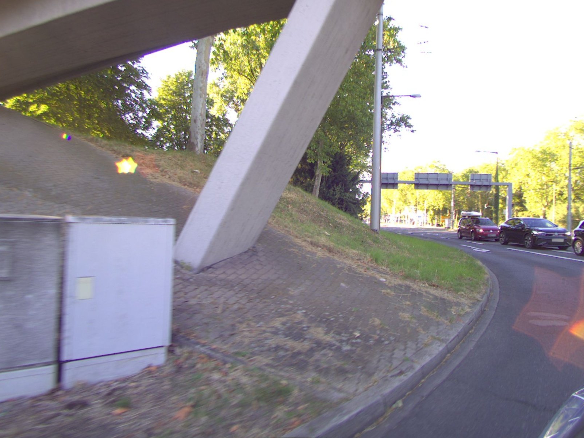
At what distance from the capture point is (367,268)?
21.1 ft

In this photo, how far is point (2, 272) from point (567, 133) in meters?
86.7

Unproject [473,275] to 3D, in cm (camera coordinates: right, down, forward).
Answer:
(385, 115, 770)

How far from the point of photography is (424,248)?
13.3m

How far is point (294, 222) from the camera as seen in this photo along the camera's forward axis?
838 centimetres

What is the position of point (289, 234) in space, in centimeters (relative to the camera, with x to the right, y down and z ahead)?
(-5, 30, 727)

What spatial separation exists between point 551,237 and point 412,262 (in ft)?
46.1

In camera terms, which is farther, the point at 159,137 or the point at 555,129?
the point at 555,129

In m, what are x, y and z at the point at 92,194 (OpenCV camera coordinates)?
(-3.52, -0.42, 6.41)

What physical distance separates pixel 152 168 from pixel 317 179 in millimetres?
15784

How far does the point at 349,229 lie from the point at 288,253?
18.2ft

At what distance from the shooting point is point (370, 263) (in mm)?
6846

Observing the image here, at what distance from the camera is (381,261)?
709 centimetres

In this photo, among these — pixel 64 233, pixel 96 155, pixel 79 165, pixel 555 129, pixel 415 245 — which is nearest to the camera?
pixel 64 233

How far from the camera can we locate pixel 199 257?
16.4 ft

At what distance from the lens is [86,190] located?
642cm

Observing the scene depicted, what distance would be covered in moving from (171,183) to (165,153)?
2.66 meters

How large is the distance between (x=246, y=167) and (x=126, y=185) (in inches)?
144

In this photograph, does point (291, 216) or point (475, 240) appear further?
point (475, 240)

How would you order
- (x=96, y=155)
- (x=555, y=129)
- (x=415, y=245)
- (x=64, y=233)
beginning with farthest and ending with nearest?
(x=555, y=129), (x=415, y=245), (x=96, y=155), (x=64, y=233)

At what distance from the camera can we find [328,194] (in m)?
27.8

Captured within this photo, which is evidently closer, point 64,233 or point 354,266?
point 64,233

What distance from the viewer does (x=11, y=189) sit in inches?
227
